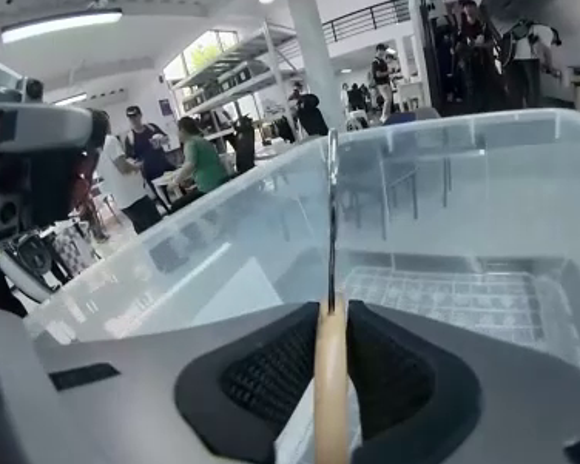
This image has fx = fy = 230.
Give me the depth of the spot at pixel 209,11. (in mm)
I'd estimate 2344 mm.
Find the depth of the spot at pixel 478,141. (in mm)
Roughly 248 mm from the viewpoint.
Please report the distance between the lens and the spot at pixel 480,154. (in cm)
25.6 cm or so.
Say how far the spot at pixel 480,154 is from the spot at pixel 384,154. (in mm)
Somewhere around 155 mm.
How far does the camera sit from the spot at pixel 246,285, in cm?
Close to 32.1 cm.
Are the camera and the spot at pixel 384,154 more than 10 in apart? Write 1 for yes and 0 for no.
1
